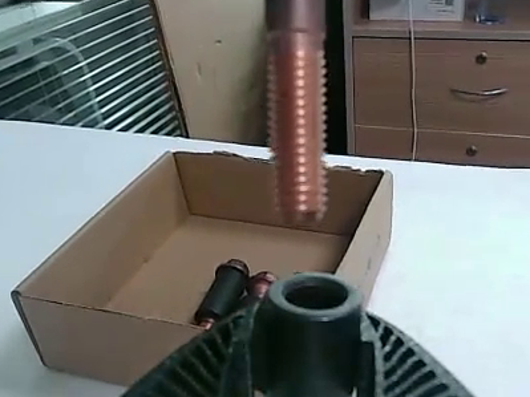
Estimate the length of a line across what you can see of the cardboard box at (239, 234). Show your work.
True size ≈ 21.1 cm
Edge pixels: (21, 314), (393, 179)
Size in pixels = √((393 − 21)² + (314 − 179)²) = 396 px
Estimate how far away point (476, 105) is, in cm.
163.1
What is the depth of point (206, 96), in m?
1.672
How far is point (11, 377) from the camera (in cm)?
30.7
